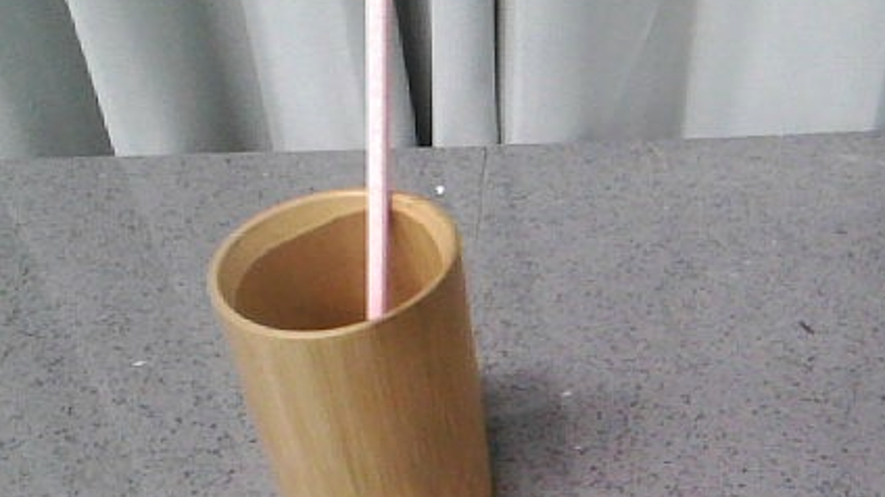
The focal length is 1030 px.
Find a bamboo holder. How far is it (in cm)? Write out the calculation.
Pixel: (368, 414)
Edges: (246, 404), (476, 371)
Span in the image = sqrt((476 - 246)**2 + (404 - 371)**2) = 232 px
Physical span ~ 7.5 cm
Distance = focal length * physical span / span in the image = 1030 * 7.5 / 232 = 33.3 cm
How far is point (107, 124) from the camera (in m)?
0.638
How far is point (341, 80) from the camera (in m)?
0.617
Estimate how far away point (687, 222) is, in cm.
57.5
